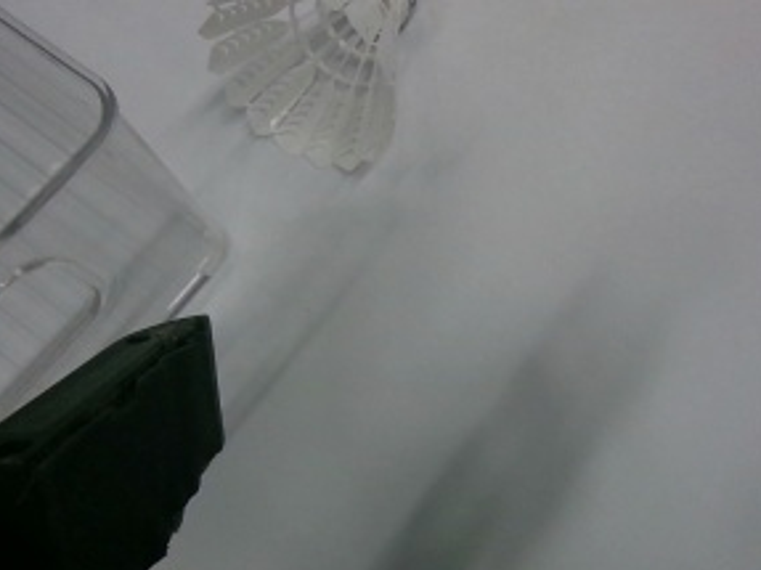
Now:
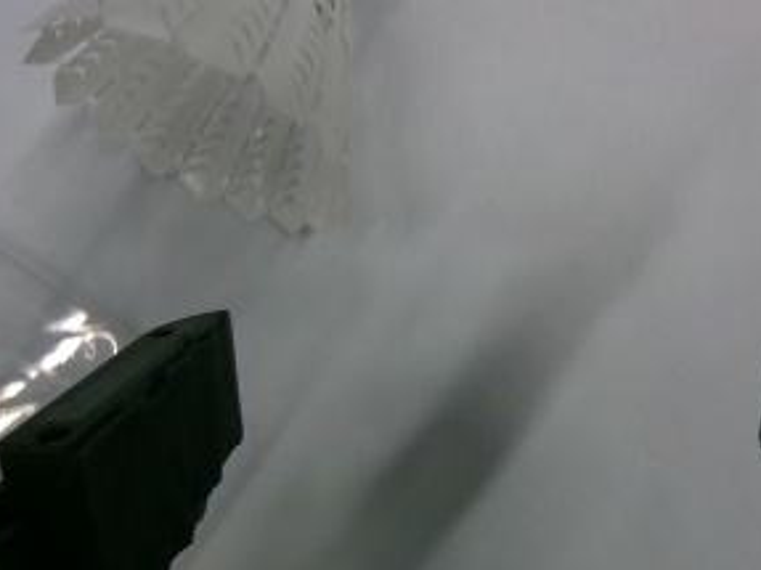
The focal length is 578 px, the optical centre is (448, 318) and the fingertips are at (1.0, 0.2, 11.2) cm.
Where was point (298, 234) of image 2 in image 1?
[355, 171]
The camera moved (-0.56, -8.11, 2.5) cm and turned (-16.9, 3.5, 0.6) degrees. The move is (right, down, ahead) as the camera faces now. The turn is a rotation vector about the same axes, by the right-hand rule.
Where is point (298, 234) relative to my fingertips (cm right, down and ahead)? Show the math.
Match in image 1: (355, 171)
Lens distortion: small
With the camera's turn undone = (355, 171) rotated by (16.9, -3.5, -0.6) degrees = (300, -34)
Parallax in y = -34 - 234 = -268 px
Pixels from centre = -34 - 318 = -352 px
Depth = (focal length * move down - pixels from centre * move ahead) / parallax = (578 * (-8.11) - (-352) * 2.5) / (-268) = (-4687.58 - (-880)) / (-268) = -3807.58 / (-268) = 14.2 cm
Right of the camera = (x - centre x) * depth / focal length = (298 - 448) * 14.2 / 578 = -3.7 cm
Down from the camera = (y - centre y) * depth / focal length = (234 - 318) * 14.2 / 578 = -2.1 cm
From the fingertips = (right, down, depth) - fingertips = (-3.7, -2.1, 14.2) - (1.0, 0.2, 11.2) = (-4.7, -2.3, 3.0) cm
Is that point where the fingertips would close? no
